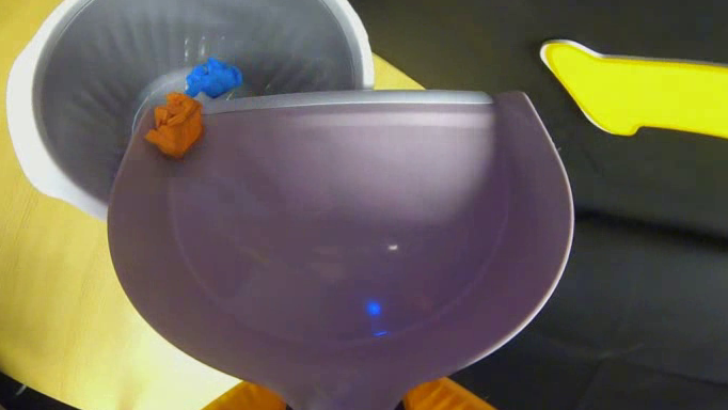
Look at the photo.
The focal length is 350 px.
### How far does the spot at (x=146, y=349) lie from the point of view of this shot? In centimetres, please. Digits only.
35.5

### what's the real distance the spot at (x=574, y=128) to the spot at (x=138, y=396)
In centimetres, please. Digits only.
72.0

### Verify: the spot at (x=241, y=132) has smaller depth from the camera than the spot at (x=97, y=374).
yes

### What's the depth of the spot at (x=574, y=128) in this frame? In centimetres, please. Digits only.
35.9

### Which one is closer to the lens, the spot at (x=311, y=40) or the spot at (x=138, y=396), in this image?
spot at (x=311, y=40)

